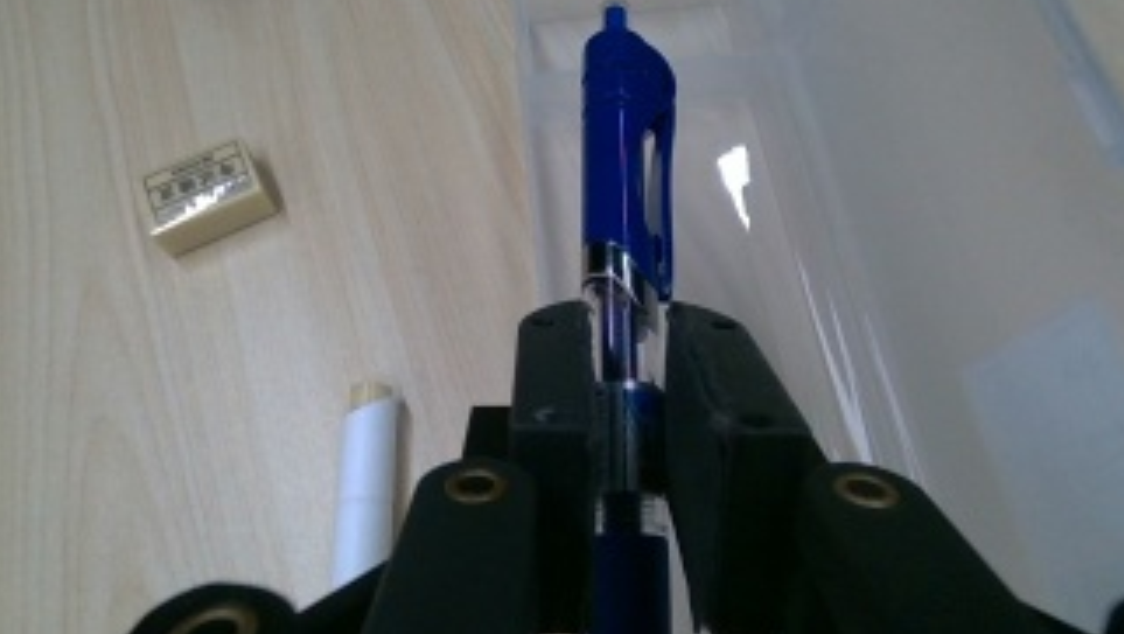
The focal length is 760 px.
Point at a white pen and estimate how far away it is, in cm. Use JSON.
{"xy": [365, 457], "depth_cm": 17.5}
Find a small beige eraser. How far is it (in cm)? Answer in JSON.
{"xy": [208, 197], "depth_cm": 20.7}
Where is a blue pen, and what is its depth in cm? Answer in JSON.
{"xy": [628, 75], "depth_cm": 11.7}
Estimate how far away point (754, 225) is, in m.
0.210
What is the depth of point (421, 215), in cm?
21.6
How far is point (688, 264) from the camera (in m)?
0.205
